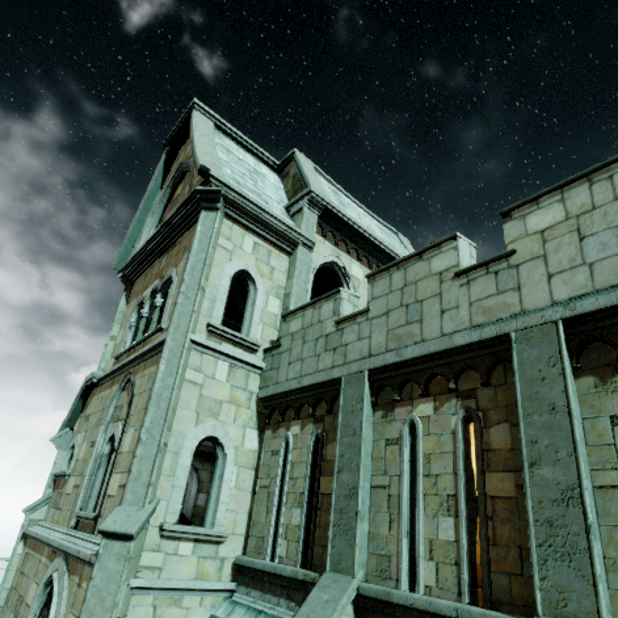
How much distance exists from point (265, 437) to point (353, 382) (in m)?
3.02

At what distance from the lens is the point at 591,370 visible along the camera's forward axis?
203 inches

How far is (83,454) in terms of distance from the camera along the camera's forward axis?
447 inches

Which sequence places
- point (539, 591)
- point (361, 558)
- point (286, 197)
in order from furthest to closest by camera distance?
point (286, 197) > point (361, 558) > point (539, 591)

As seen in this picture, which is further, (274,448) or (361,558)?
(274,448)

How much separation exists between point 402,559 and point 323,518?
182 centimetres

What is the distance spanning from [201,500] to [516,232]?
14396 millimetres

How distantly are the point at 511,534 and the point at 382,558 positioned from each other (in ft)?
6.62

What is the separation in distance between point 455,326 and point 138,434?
677 cm

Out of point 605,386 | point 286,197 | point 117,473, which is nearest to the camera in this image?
point 605,386

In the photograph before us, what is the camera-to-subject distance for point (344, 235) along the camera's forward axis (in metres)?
14.3

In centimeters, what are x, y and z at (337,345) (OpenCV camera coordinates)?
(58, 78, 859)

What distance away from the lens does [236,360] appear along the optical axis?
32.6 ft

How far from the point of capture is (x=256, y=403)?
10027mm

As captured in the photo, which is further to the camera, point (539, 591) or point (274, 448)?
point (274, 448)

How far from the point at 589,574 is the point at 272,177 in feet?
46.0

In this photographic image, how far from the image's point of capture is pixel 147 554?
733cm

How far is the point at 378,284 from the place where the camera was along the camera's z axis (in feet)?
27.7

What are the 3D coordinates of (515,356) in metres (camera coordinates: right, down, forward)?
(2.74, 0.65, 5.66)

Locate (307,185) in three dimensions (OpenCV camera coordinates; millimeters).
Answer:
(-67, -3802, 13574)

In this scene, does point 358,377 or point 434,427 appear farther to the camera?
point 358,377

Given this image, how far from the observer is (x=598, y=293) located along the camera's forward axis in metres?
5.23

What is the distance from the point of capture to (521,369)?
5.52 m
